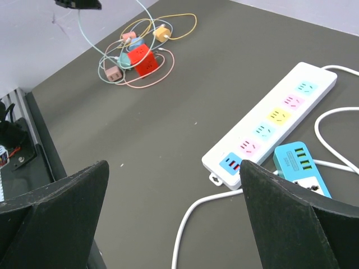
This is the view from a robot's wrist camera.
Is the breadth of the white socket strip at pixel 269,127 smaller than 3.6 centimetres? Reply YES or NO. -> NO
